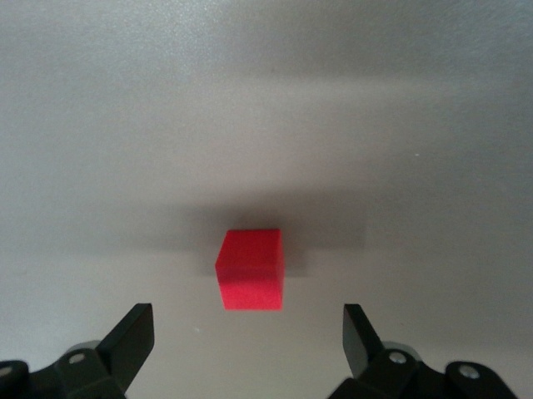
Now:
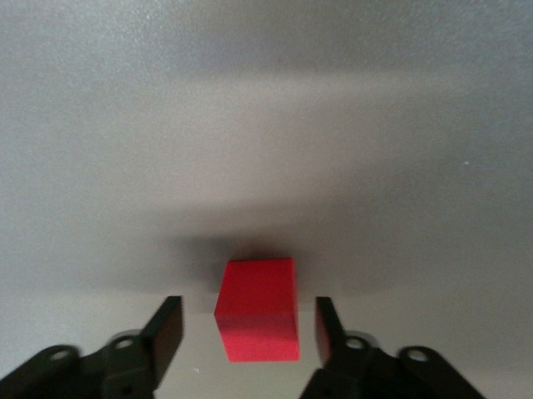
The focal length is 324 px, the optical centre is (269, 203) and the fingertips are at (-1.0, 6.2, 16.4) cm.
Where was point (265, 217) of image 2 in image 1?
[259, 193]
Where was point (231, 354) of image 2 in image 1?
[227, 302]
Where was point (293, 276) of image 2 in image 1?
[281, 242]
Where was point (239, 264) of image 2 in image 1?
[236, 232]
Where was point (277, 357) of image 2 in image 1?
[265, 306]
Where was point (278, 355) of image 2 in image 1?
[265, 304]
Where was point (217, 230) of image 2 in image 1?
[219, 203]
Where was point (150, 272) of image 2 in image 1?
[158, 235]
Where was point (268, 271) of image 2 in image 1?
[260, 236]
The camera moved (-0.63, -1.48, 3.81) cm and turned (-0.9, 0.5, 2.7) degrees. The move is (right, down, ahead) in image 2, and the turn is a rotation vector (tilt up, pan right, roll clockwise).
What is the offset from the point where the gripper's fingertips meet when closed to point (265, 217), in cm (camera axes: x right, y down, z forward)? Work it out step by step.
Match in image 1: (259, 193)
Lens distortion: small
With the camera's turn undone = (259, 193) rotated by (0.9, -0.5, -2.7) degrees = (256, 188)
Shift in y = 188 - 217 = -29 px
Pixels from centre = 188 - 203 = -15 px
Depth = (focal length * move down - pixels from centre * move ahead) / shift = (324 * (-1.48) - (-15) * 3.81) / (-29) = (-479.52 - (-57.15)) / (-29) = -422.37 / (-29) = 14.6 cm
Right of the camera = (x - centre x) * depth / focal length = (265 - 269) * 14.6 / 324 = -0.2 cm
Down from the camera = (y - centre y) * depth / focal length = (217 - 203) * 14.6 / 324 = 0.6 cm
Offset = (right, down, depth) - fingertips = (-0.2, 0.6, 14.6) - (-1.0, 6.2, 16.4) = (0.8, -5.6, -1.8) cm
If I closed now, would that point be between the fingertips? no
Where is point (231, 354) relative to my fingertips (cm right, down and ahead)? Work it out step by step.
Match in image 1: (227, 302)
Lens distortion: small
With the camera's turn undone = (227, 302) rotated by (0.9, -0.5, -2.7) degrees = (229, 298)
Shift in y = 298 - 354 = -56 px
Pixels from centre = 298 - 203 = 95 px
Depth = (focal length * move down - pixels from centre * move ahead) / shift = (324 * (-1.48) - 95 * 3.81) / (-56) = (-479.52 - 361.95) / (-56) = -841.47 / (-56) = 15.0 cm
Right of the camera = (x - centre x) * depth / focal length = (231 - 269) * 15.0 / 324 = -1.8 cm
Down from the camera = (y - centre y) * depth / focal length = (354 - 203) * 15.0 / 324 = 7.0 cm
Offset = (right, down, depth) - fingertips = (-1.8, 7.0, 15.0) - (-1.0, 6.2, 16.4) = (-0.8, 0.8, -1.4) cm
If I closed now, would that point be between the fingertips? yes
